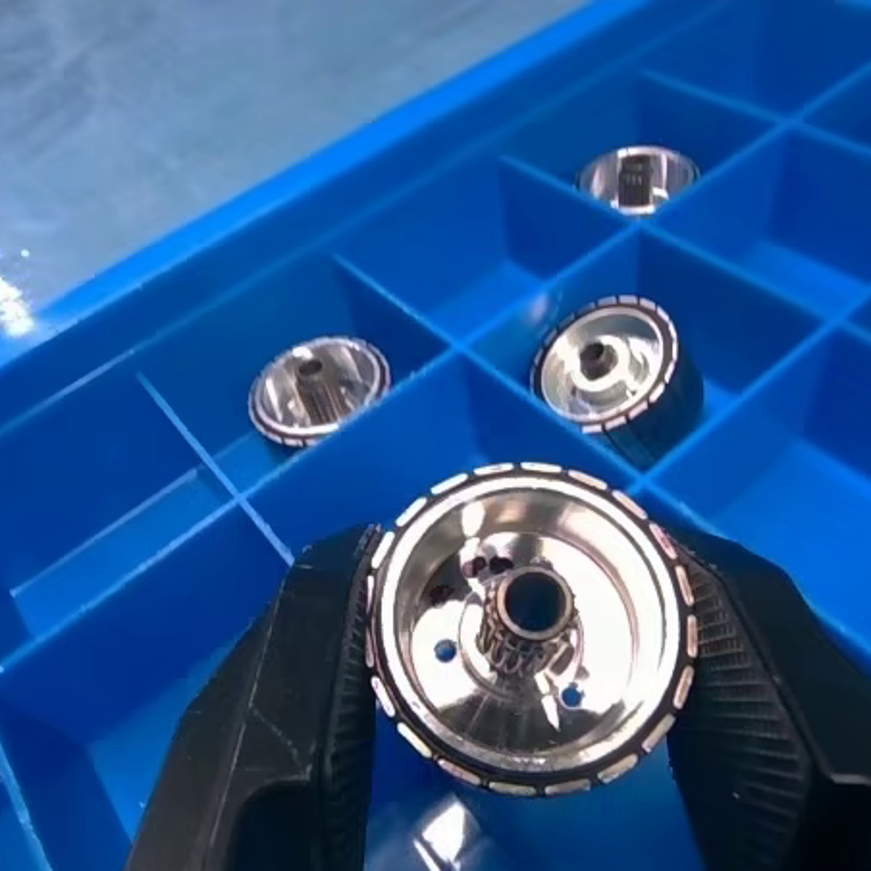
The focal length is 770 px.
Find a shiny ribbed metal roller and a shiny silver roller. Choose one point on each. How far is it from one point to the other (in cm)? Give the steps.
Shiny ribbed metal roller: at (534, 631), depth ≈ 8.4 cm
Shiny silver roller: at (328, 376), depth ≈ 17.9 cm
Difference across the image ≈ 5.1 cm
Depth difference = 17.9 − 8.4 = 9.5 cm
Straight-line distance = √(difference across the image² + depth difference²) = √(5.1² + 9.5²) = 10.8 cm
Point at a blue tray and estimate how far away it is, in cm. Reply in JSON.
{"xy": [101, 534], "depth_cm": 18.2}
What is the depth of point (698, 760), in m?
0.080
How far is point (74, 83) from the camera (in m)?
0.425
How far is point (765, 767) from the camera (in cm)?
6.6
